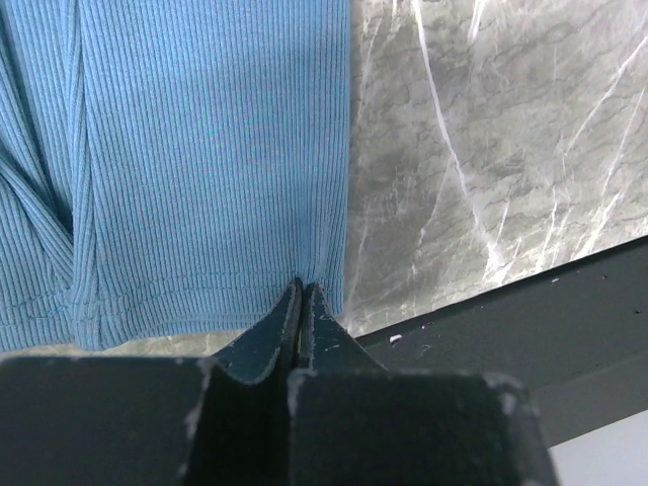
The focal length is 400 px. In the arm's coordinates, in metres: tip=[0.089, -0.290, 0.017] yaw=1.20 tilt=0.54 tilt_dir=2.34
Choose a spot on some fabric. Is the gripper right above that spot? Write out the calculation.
Fabric: pixel (174, 132)
Where the gripper would land: (302, 282)
Gap right in the image ≈ -0.041 m
Gap up in the image ≈ 0.058 m
Image right, in the arm's axes = (cos(yaw), sin(yaw)) = (cos(1.20), sin(1.20)) = (0.362, 0.932)
Image up, in the arm's axes = (-sin(yaw), cos(yaw)) = (-0.932, 0.362)
Move = gap right × image right + gap up × image up = -0.041 × (0.362, 0.932) + 0.058 × (-0.932, 0.362) = (-0.069, -0.017) m
New position = tip + move = (0.089, -0.290) + (-0.069, -0.017) = (0.020, -0.307) m
Length of the move = √((-0.069)² + (-0.017)²) = 0.071 m
Lined up (within 0.02 m)? 0.071 ≥ 0.02, so no
